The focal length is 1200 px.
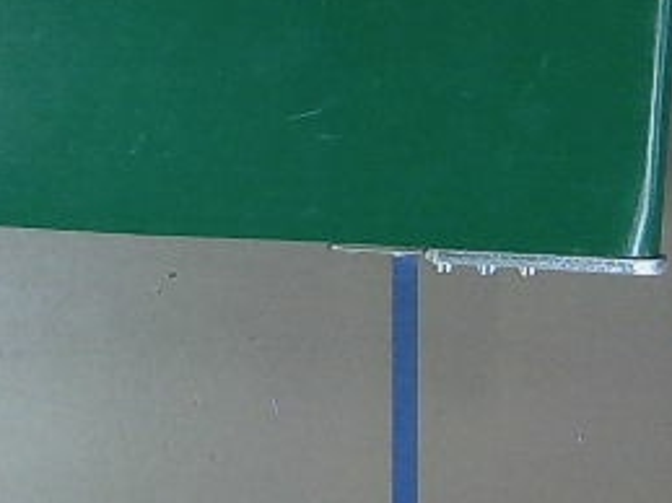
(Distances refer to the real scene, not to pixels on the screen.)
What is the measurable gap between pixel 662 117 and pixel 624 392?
0.136 meters

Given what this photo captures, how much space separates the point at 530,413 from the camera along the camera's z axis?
1.628 feet

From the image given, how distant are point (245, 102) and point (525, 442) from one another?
19.2 cm

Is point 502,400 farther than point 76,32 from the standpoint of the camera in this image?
Yes

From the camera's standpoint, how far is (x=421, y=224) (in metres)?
0.411

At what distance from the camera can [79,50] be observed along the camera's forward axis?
1.300 ft

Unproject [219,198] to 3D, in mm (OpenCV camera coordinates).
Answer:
(-40, -18, 409)

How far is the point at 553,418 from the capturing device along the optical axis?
0.497 metres

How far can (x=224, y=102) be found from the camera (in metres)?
0.401

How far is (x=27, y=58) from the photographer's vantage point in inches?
15.61

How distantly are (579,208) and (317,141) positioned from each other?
0.301 ft

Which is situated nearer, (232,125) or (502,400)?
(232,125)

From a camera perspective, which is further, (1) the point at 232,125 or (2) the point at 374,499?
(2) the point at 374,499

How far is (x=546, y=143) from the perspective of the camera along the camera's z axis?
40.6 centimetres

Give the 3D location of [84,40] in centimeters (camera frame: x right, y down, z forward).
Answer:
(-8.5, -7.1, 39.6)

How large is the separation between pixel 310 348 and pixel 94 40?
15.9 centimetres

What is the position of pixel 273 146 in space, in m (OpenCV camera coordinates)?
(-0.021, -0.036, 0.405)

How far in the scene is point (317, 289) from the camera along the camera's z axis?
1.581ft

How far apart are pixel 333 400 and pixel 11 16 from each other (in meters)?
0.201

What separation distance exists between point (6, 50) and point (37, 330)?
0.429ft

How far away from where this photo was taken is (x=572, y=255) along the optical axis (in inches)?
16.34
